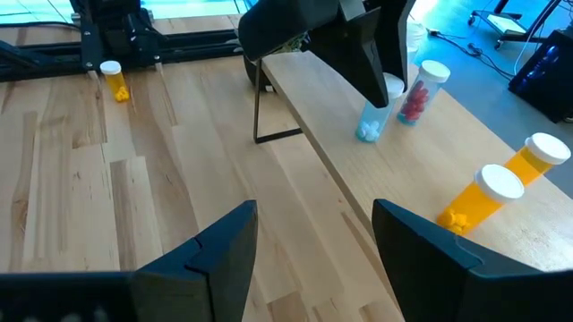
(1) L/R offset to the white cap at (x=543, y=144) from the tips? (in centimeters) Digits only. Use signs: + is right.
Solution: 17.2
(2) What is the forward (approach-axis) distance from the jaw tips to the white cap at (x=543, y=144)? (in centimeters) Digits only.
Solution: 10.4
